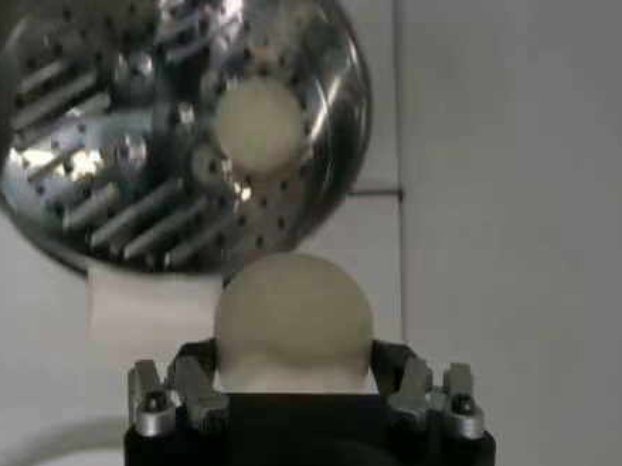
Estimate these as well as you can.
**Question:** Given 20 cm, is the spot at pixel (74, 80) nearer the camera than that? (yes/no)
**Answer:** No.

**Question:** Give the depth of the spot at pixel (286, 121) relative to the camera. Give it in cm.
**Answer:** 36.6 cm.

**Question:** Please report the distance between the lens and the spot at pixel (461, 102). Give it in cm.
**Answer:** 52.9 cm.

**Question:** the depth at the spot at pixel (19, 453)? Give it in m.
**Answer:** 0.401 m.

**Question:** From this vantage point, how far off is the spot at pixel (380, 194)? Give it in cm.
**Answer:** 59.9 cm.

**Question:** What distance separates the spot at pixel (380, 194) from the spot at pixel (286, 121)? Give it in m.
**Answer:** 0.259 m.

